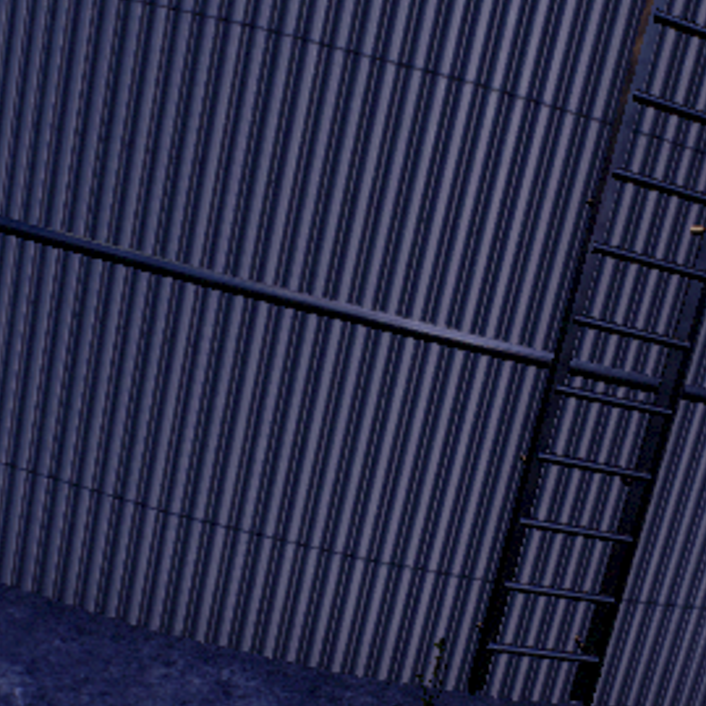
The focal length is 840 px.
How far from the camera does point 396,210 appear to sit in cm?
613

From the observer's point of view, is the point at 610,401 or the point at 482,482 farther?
the point at 482,482

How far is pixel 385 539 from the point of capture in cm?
638

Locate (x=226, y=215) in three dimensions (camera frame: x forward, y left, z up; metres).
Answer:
(6.35, 0.85, 0.94)

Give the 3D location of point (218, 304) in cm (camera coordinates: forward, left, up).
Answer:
(641, 93, 32)

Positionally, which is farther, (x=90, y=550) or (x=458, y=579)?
(x=90, y=550)

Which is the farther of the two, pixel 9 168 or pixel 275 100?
pixel 9 168

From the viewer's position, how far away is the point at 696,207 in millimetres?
6097

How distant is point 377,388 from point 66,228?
2.59 m

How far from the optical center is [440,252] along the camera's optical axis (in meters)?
6.11

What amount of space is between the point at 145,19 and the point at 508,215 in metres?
2.88

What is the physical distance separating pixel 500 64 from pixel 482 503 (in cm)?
318

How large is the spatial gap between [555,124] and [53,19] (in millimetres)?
3663

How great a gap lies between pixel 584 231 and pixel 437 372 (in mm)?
1494

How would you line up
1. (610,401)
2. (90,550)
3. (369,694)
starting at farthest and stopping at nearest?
(90,550) → (369,694) → (610,401)

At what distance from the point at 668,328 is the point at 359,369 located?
7.83ft

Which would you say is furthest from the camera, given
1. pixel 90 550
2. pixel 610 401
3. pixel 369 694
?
pixel 90 550

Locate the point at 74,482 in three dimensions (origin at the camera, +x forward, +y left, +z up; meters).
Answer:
(6.87, 2.10, -1.05)

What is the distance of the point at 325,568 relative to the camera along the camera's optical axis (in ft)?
21.2

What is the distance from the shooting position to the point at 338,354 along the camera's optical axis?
20.6 feet

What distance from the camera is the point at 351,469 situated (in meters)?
6.35

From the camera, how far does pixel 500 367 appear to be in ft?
20.4

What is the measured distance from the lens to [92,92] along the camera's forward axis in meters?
6.62
